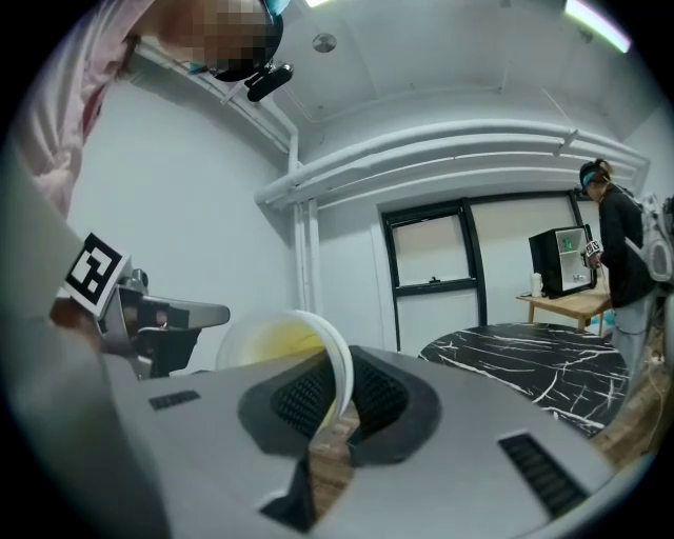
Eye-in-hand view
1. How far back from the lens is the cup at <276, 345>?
roughly 114 millimetres
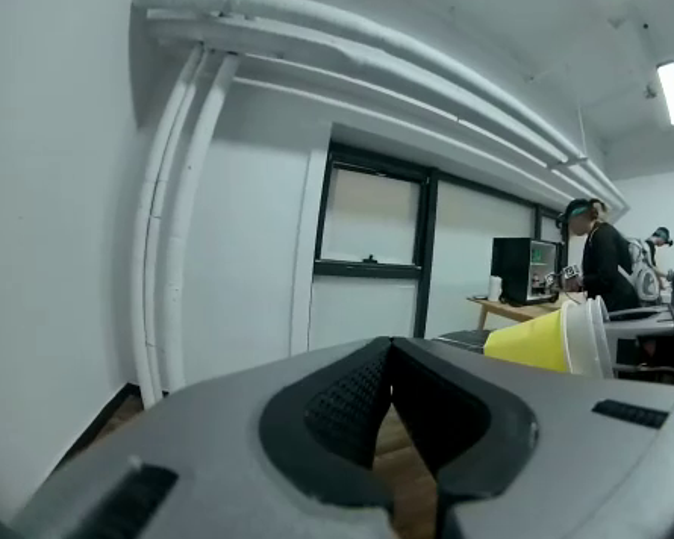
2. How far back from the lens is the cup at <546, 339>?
roughly 117 millimetres
